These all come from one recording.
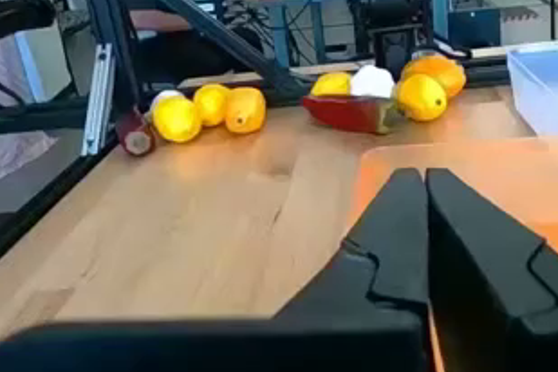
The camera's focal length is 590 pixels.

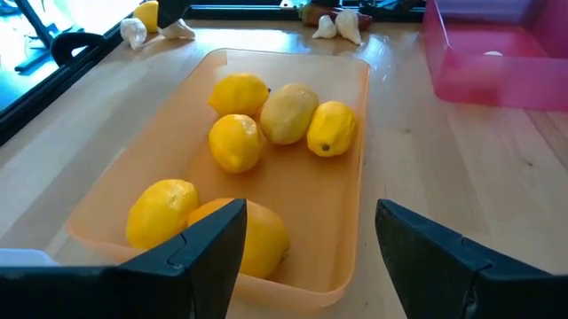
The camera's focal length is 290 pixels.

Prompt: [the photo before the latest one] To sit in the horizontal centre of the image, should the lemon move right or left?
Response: Left.

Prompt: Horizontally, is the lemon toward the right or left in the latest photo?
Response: Left.

